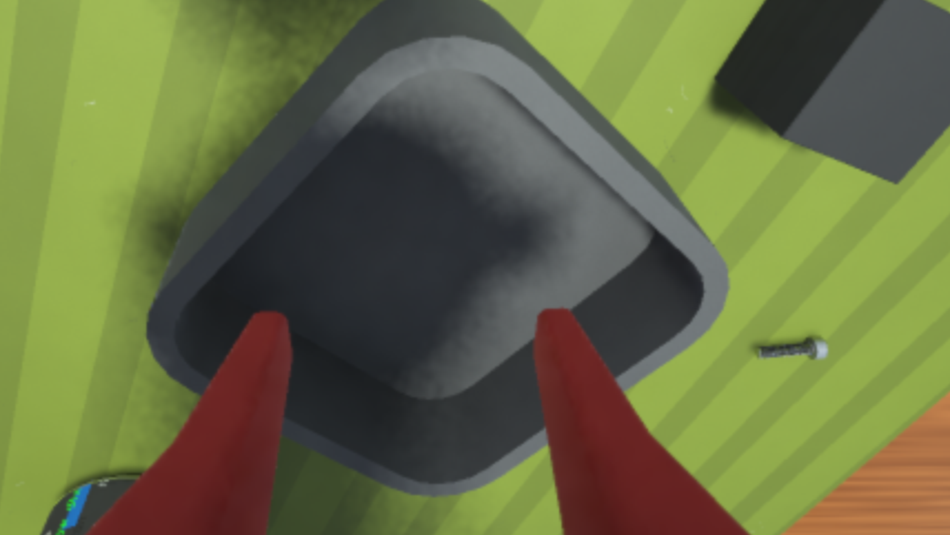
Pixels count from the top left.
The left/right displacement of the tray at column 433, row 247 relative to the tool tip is 5 mm to the right.
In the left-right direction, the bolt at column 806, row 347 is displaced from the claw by 130 mm to the right.
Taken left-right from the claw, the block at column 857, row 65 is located 90 mm to the right.
